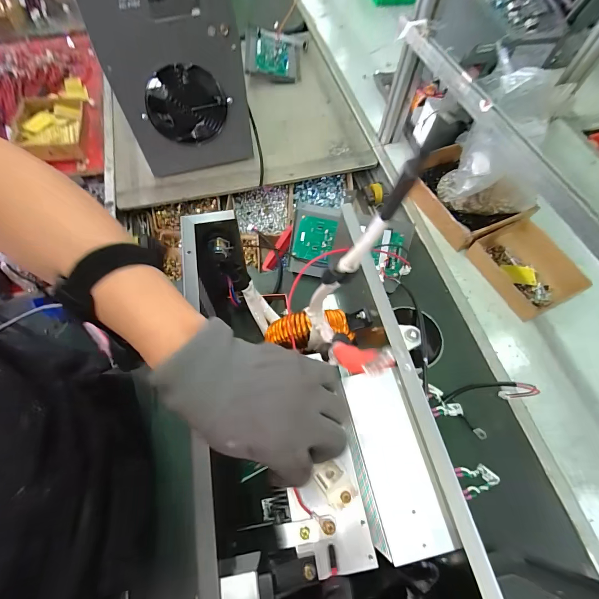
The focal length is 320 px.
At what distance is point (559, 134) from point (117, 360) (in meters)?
1.11

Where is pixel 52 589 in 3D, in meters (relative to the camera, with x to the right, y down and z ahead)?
(-0.178, 0.209, 0.211)

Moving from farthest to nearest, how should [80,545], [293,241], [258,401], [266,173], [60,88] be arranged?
[60,88]
[266,173]
[293,241]
[80,545]
[258,401]

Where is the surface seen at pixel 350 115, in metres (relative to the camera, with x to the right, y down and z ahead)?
(0.125, -0.462, 0.841)

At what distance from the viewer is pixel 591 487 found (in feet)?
1.57

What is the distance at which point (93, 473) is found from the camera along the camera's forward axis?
0.27 m

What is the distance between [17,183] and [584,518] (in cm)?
76.0

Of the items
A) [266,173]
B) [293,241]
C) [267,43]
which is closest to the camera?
[293,241]

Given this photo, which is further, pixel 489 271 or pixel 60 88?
pixel 60 88

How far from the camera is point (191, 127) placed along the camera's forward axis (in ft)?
2.23

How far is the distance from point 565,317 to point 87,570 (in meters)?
0.77

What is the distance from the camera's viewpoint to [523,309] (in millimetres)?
612

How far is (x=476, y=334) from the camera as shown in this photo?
59.4 centimetres

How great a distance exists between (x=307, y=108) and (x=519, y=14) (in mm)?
850

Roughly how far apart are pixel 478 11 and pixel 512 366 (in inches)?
36.16

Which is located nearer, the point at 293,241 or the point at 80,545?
the point at 80,545

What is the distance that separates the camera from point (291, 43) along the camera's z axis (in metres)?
1.00

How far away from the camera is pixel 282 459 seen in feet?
0.64

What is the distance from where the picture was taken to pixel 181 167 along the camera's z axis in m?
0.74

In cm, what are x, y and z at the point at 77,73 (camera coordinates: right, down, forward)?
(-64.7, -65.1, 93.3)

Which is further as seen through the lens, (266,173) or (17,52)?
(17,52)

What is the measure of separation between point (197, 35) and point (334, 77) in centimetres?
53.5

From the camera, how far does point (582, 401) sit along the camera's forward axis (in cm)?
52.7
